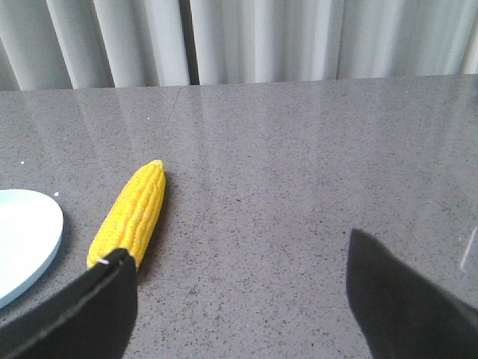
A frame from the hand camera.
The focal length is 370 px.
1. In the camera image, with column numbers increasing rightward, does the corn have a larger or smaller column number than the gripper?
smaller
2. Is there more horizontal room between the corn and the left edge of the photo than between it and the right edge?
no
